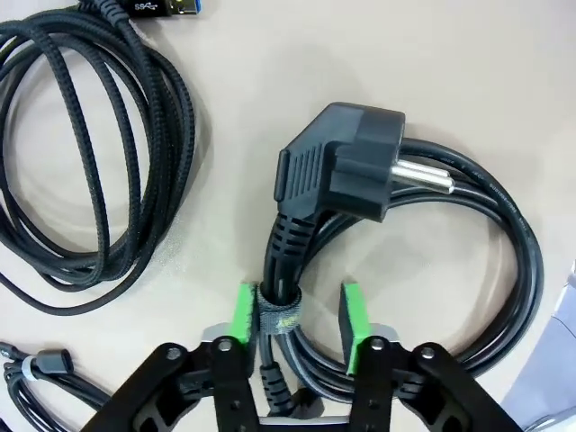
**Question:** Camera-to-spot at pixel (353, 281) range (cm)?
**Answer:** 14.6 cm

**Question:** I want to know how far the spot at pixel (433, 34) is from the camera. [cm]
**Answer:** 10.1 cm

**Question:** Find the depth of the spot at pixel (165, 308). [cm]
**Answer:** 15.7 cm

